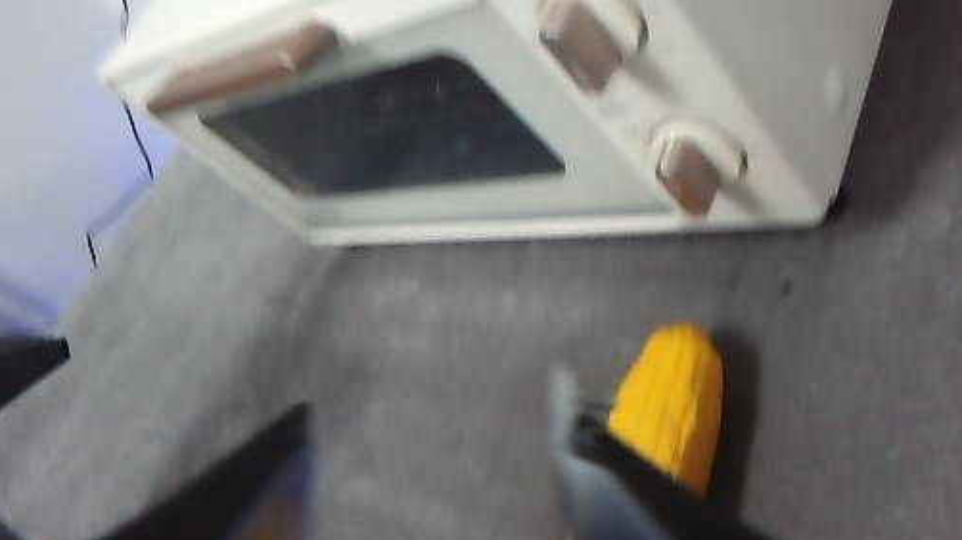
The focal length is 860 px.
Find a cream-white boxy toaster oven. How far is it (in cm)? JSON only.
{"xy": [453, 20], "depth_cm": 31.9}
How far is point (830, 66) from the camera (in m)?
0.332
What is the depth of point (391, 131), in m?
0.419
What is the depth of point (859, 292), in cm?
34.1
